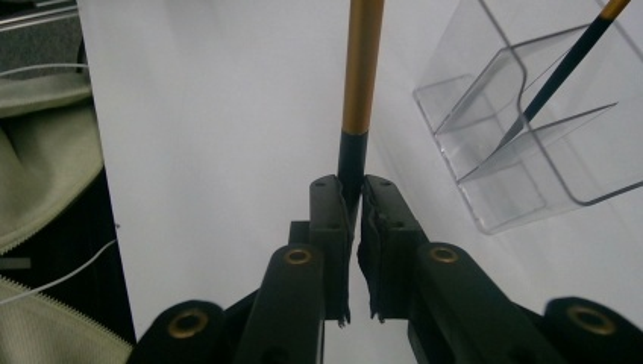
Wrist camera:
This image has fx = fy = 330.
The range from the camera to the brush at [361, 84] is 8.3 centimetres.
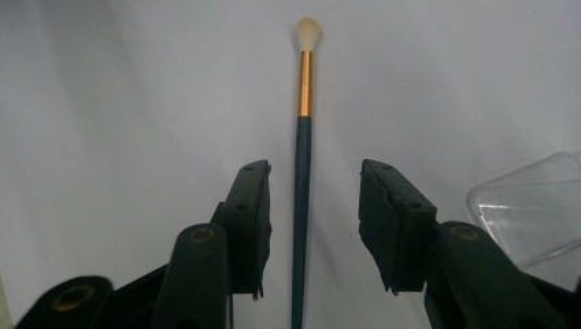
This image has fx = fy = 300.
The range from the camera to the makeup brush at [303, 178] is 15.1 centimetres.
